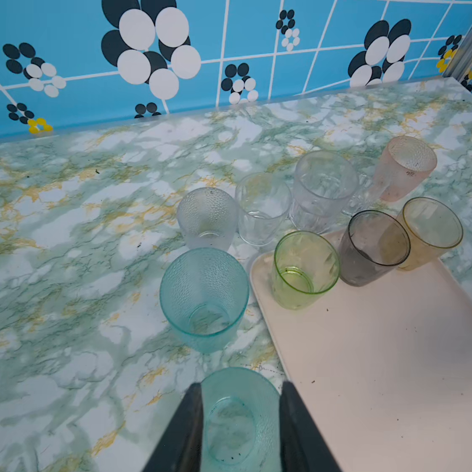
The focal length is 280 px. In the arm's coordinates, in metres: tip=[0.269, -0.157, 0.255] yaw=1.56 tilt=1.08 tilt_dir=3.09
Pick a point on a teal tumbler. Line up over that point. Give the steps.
Teal tumbler: at (238, 441)
Where the gripper would land: (219, 430)
Offset right in the picture ≈ 0.020 m
Offset up in the picture ≈ -0.009 m
Picture right, in the arm's axes = (cos(yaw), sin(yaw)) = (cos(1.56), sin(1.56)) = (0.011, 1.000)
Picture up, in the arm's axes = (-sin(yaw), cos(yaw)) = (-1.000, 0.011)
Move = offset right * picture right + offset up * picture up = 0.020 * (0.011, 1.000) + (-0.009) * (-1.000, 0.011) = (0.009, 0.020) m
Target = tip + move = (0.269, -0.157) + (0.009, 0.020) = (0.278, -0.137) m
Length of the move = sqrt(0.009^2 + 0.020^2) = 0.022 m
Already lined up (within 0.02 m)? 0.022 >= 0.02, so no
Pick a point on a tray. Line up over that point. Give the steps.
Tray: at (408, 371)
Where the gripper would land: (219, 430)
Offset right in the picture ≈ 0.220 m
Offset up in the picture ≈ 0.052 m
Picture right, in the arm's axes = (cos(yaw), sin(yaw)) = (cos(1.56), sin(1.56)) = (0.011, 1.000)
Picture up, in the arm's axes = (-sin(yaw), cos(yaw)) = (-1.000, 0.011)
Move = offset right * picture right + offset up * picture up = 0.220 * (0.011, 1.000) + 0.052 * (-1.000, 0.011) = (-0.050, 0.221) m
Target = tip + move = (0.269, -0.157) + (-0.050, 0.221) = (0.219, 0.064) m
Length of the move = sqrt((-0.050)^2 + 0.221^2) = 0.227 m
Already lined up (within 0.02 m)? 0.227 >= 0.02, so no
